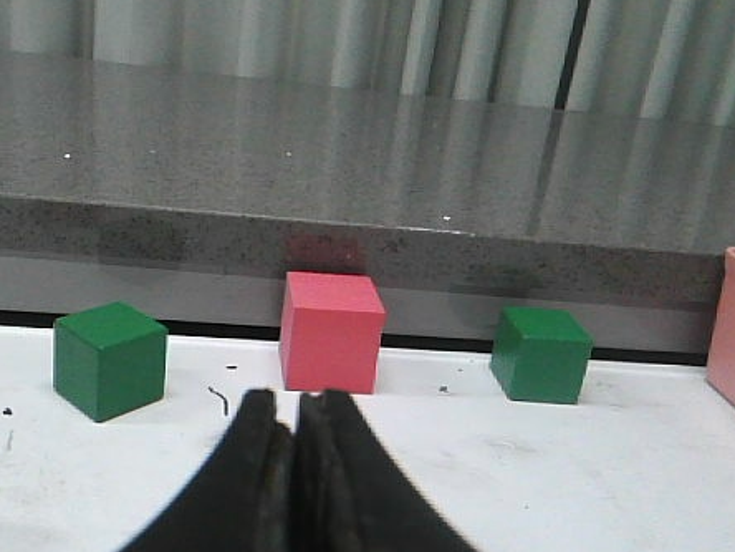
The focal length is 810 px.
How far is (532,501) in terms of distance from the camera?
45.6 cm

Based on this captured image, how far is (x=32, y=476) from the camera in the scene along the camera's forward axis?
0.408 meters

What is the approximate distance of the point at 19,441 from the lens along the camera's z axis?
433 mm

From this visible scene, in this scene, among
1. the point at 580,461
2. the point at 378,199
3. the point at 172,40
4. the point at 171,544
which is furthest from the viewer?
the point at 172,40

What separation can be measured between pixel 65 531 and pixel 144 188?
268 mm

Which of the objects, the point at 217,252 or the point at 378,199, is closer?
the point at 217,252

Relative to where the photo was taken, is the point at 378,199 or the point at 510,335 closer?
the point at 510,335

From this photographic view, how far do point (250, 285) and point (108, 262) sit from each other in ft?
0.330

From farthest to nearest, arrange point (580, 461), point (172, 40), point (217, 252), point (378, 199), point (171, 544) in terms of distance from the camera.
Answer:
1. point (172, 40)
2. point (378, 199)
3. point (217, 252)
4. point (580, 461)
5. point (171, 544)

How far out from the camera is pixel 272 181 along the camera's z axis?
637 mm

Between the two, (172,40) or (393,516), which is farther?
(172,40)

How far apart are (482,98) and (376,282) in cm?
69.6

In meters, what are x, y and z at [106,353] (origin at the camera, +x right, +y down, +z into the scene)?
(-0.146, 0.044, 0.447)

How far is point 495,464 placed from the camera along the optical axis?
0.485 meters

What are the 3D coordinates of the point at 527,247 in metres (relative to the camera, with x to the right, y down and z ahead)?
(0.113, -0.020, 0.588)

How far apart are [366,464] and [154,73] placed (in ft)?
3.380

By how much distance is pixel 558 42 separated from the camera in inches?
46.67

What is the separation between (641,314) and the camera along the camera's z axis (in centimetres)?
63.3

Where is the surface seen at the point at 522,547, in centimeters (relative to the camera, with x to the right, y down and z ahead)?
(7.7, 13.6, 41.9)

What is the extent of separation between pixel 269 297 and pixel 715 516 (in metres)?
0.309

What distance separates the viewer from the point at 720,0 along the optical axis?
1.215 m

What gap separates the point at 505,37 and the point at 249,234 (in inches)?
30.67

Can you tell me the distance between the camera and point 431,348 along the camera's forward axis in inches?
24.30
